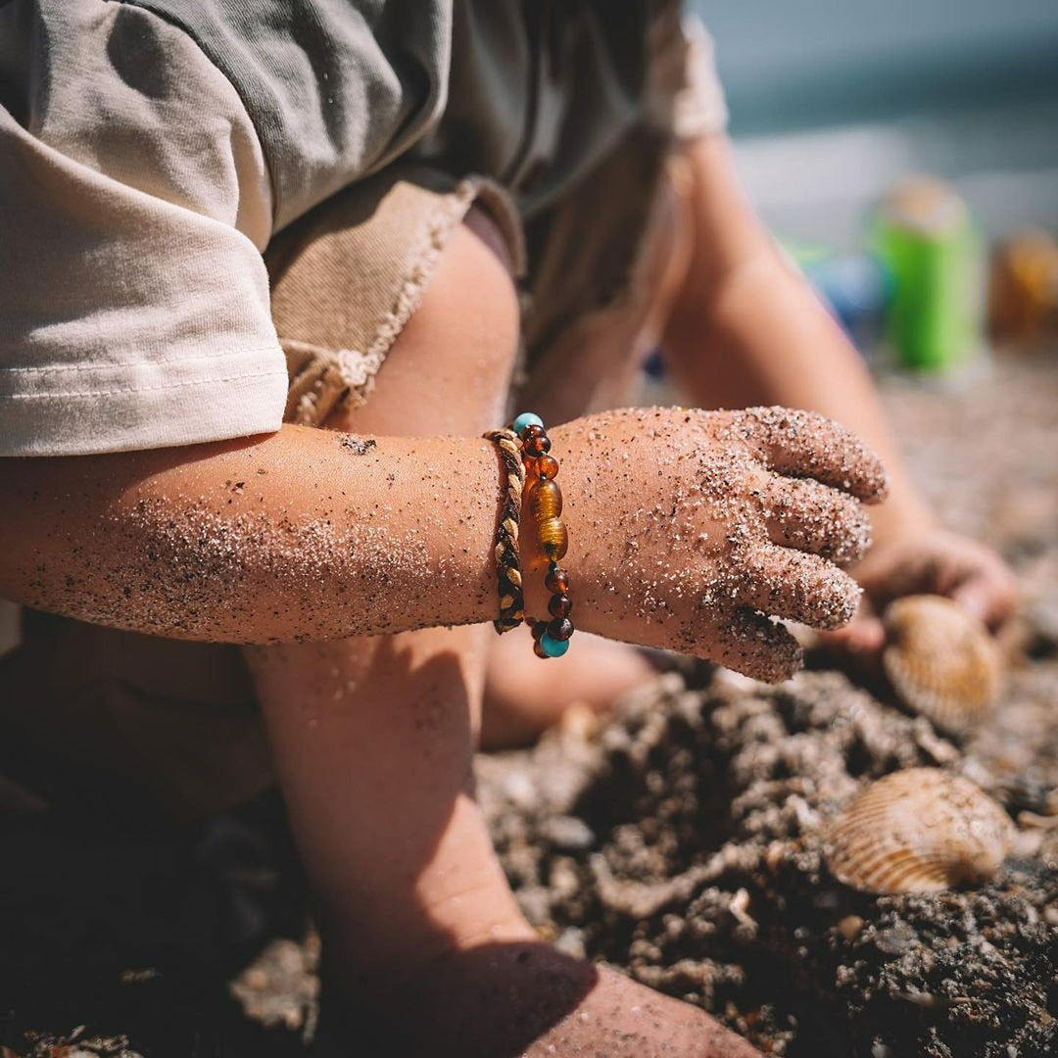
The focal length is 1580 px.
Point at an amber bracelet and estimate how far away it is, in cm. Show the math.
Location: (546, 534)
Edges: (529, 411), (558, 655)
Size in the image = sqrt((558 - 529)**2 + (655 - 411)**2) = 246 px
Physical size ~ 4.9 cm
Distance = focal length * physical size / size in the image = 1580 * 4.9 / 246 = 31.5 cm
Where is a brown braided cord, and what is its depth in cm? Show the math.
Location: (510, 531)
Edges: (507, 631), (510, 430)
Size in the image = sqrt((510 - 507)**2 + (631 - 430)**2) = 201 px
Physical size ~ 4.0 cm
Distance = focal length * physical size / size in the image = 1580 * 4.0 / 201 = 31.4 cm
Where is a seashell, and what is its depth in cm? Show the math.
Location: (917, 834)
Edges: (829, 846), (1010, 823)
Size in the image = sqrt((1010 - 829)**2 + (846 - 823)**2) = 182 px
Physical size ~ 4.1 cm
Distance = focal length * physical size / size in the image = 1580 * 4.1 / 182 = 35.6 cm
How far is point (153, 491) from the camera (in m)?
0.302
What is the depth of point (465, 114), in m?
0.371
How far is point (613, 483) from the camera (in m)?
0.320
